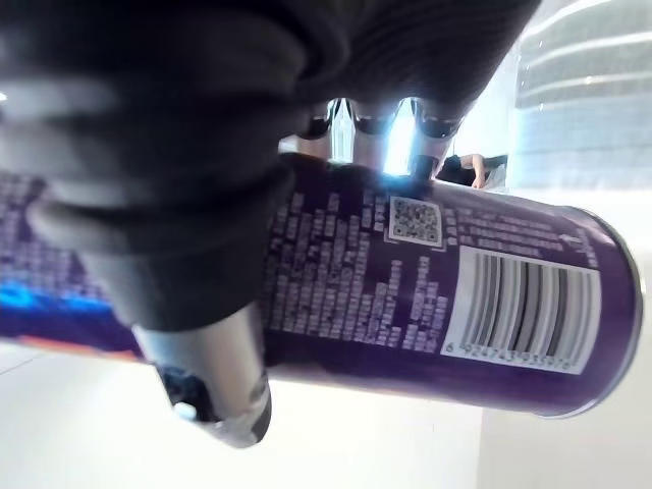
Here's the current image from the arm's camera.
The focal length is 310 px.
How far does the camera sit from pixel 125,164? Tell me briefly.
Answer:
Around 42 millimeters.
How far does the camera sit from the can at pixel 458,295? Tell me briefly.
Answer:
Around 90 millimeters.
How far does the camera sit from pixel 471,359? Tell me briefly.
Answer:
Around 93 millimeters.
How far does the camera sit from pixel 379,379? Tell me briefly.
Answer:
Around 93 millimeters.
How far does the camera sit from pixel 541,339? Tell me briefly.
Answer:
Around 93 millimeters.
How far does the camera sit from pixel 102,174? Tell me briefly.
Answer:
Around 43 millimeters.
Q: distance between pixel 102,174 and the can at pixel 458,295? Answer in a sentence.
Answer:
That's roughly 89 millimeters.
